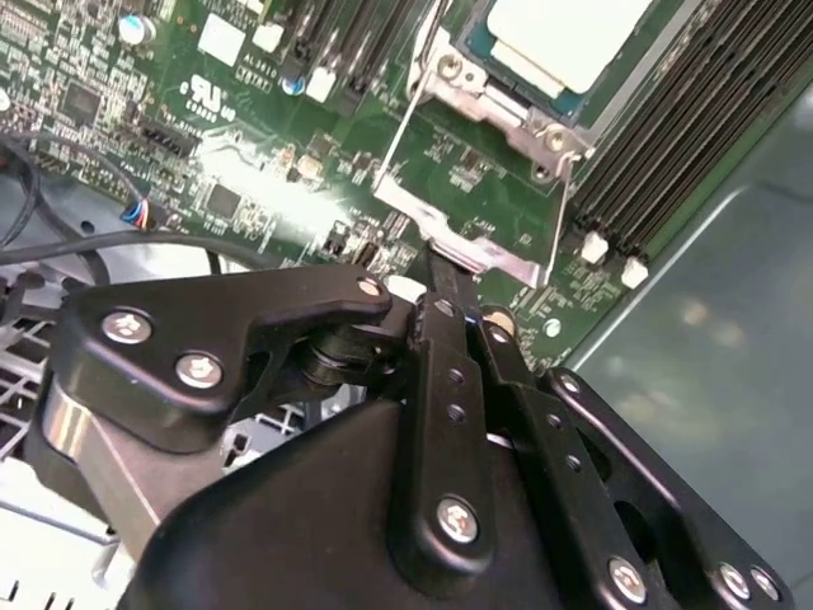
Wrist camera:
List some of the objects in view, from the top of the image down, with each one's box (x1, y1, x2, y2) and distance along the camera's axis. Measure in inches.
green circuit board: [0, 0, 628, 367]; 7.7 in
black memory slot: [339, 0, 418, 116]; 7.0 in
black memory slot: [574, 0, 743, 217]; 7.6 in
black memory slot: [339, 0, 380, 78]; 6.8 in
black memory slot: [281, 0, 342, 80]; 6.7 in
black memory slot: [617, 4, 813, 249]; 7.3 in
black memory slot: [607, 6, 784, 236]; 7.5 in
black memory slot: [625, 30, 813, 252]; 7.2 in

